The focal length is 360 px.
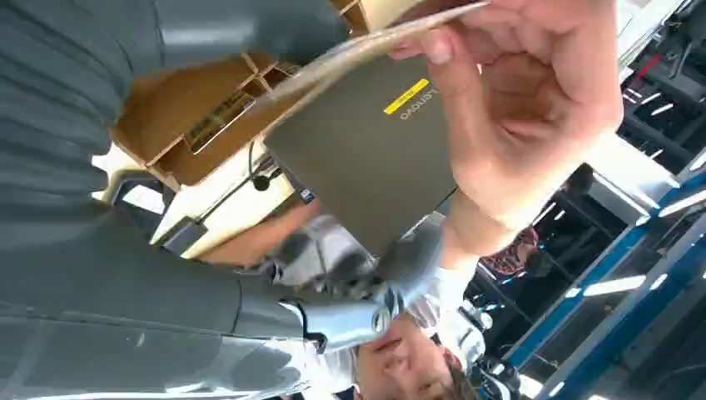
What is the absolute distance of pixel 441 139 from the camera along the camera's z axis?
43.1 cm

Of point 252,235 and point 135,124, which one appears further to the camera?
point 252,235

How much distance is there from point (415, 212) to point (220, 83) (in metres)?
0.234

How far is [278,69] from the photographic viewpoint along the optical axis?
278 millimetres

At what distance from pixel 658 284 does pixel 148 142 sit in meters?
4.269

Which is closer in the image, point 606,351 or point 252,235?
point 252,235

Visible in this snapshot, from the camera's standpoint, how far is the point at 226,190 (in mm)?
542

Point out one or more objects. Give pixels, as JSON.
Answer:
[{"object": "card", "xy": [367, 46]}]

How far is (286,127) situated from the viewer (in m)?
0.503

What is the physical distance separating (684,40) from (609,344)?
139.31 inches

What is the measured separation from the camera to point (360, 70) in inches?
20.43

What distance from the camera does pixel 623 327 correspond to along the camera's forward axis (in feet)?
10.675

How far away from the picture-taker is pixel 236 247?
66.4cm

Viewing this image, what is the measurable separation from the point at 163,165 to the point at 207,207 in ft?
0.912

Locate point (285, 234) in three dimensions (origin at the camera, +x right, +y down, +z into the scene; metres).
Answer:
(-0.134, 0.064, 0.716)

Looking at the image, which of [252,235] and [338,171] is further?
[252,235]

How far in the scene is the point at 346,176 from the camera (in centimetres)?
44.3

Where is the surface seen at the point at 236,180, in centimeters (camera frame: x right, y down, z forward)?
(-17.6, -3.3, 54.3)
